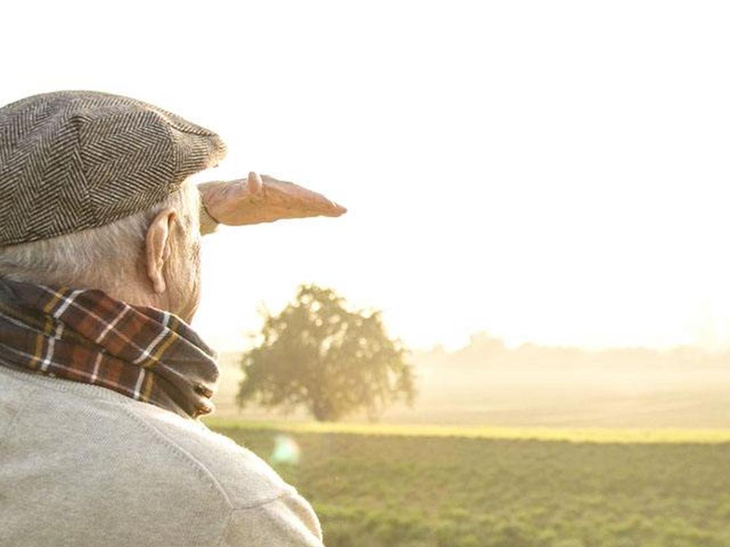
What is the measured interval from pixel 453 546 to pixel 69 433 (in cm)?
1666

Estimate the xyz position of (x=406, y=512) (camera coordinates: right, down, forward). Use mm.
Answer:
(879, 5054, 19462)

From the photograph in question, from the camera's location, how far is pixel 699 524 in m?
17.5

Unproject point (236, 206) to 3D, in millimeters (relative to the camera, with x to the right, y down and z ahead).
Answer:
(-294, -154, 2190)

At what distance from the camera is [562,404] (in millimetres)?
48493

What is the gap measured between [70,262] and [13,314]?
13cm

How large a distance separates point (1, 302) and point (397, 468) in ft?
72.3

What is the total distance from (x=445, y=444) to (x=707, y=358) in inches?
1995

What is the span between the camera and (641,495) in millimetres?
19556

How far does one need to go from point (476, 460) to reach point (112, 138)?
73.0 ft

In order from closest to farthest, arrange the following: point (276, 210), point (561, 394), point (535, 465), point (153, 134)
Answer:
point (153, 134) < point (276, 210) < point (535, 465) < point (561, 394)

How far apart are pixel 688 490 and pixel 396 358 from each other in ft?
67.8

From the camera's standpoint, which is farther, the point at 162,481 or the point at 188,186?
the point at 188,186

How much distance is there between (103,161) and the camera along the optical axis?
1.56 metres

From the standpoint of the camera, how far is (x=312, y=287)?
128ft

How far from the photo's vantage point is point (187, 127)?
65.2 inches

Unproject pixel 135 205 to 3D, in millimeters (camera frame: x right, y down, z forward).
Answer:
(-382, -112, 1602)

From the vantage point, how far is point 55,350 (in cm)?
149

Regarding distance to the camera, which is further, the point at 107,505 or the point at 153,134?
the point at 153,134

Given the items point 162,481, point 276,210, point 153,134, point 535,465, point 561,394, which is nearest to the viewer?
point 162,481

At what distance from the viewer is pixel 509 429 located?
90.6 feet

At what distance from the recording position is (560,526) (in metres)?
17.7
